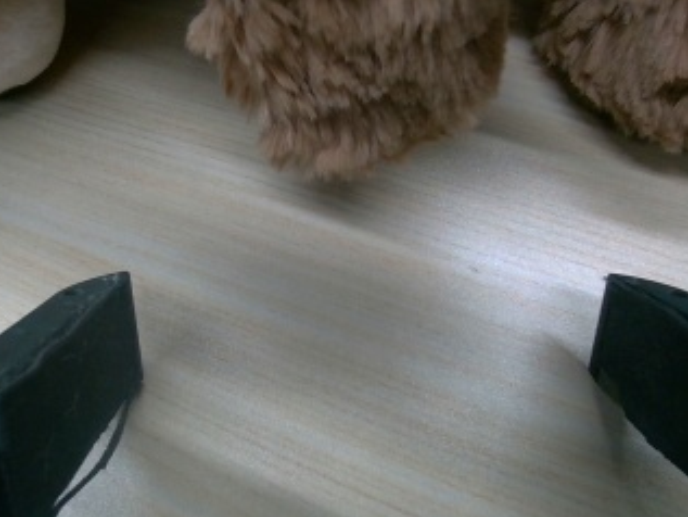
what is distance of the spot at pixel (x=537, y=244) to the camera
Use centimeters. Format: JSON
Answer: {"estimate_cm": 11.5}
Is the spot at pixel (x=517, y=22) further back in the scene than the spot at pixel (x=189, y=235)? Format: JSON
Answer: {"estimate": true}
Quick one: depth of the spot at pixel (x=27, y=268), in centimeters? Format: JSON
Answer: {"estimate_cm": 10.7}
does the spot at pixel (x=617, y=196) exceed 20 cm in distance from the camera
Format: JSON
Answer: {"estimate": false}
